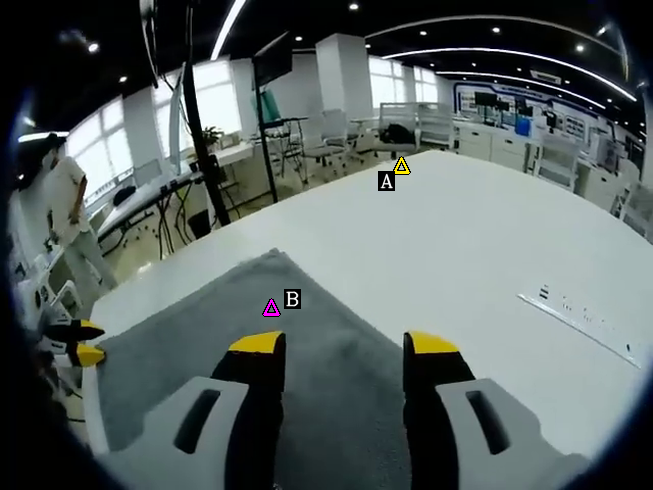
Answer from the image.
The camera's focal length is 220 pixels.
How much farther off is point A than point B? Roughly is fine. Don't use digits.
Thirty-eight centimetres

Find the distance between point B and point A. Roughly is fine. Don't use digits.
Fifty-four centimetres

